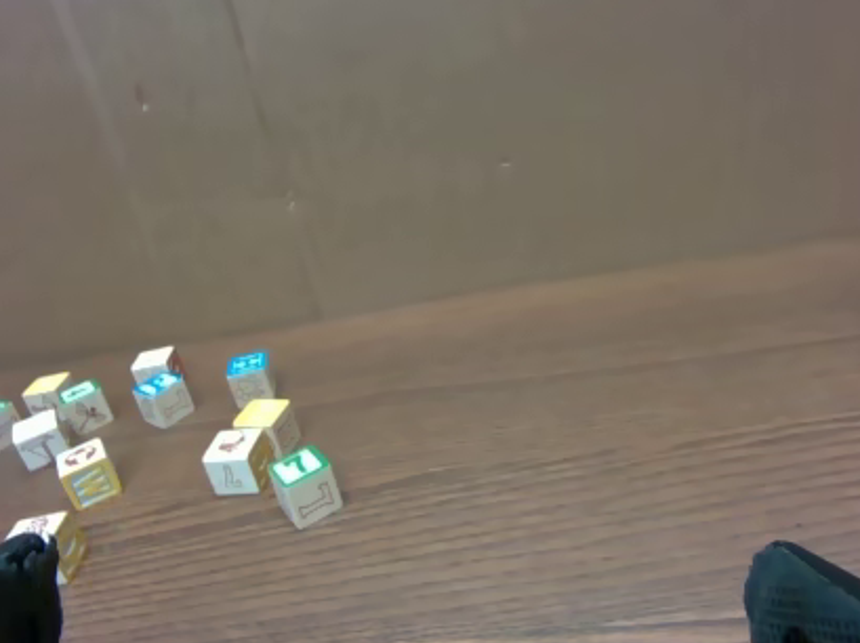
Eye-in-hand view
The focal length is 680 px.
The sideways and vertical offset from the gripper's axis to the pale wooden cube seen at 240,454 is 11.3 centimetres left and 17.3 centimetres down.
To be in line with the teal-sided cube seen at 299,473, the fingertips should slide 7.1 centimetres left.
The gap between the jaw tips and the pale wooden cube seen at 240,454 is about 34.2 centimetres.
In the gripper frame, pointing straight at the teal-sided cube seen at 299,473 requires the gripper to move down.
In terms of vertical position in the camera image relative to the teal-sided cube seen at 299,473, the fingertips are further down.
